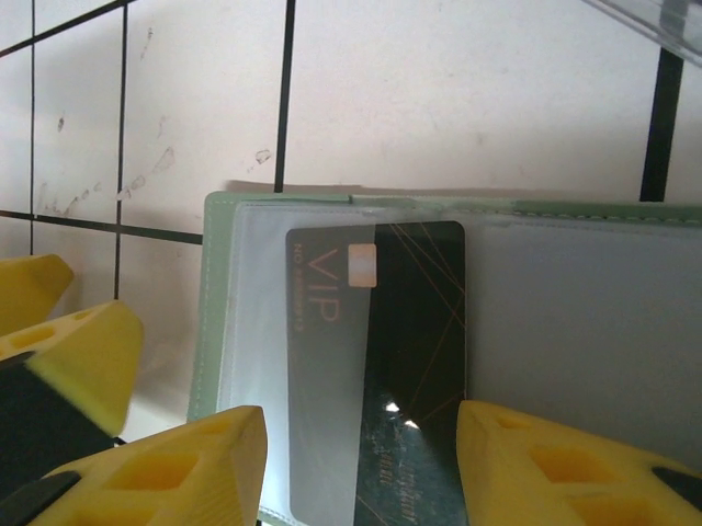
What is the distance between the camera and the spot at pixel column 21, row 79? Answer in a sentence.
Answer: The depth is 254 millimetres.
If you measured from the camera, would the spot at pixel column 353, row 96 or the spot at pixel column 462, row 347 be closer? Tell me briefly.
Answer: The spot at pixel column 462, row 347.
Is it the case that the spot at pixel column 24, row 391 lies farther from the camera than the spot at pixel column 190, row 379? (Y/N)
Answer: N
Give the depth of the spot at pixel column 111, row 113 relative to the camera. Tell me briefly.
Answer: 197 millimetres.
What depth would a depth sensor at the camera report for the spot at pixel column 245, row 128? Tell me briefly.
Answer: Estimated at 147 millimetres.
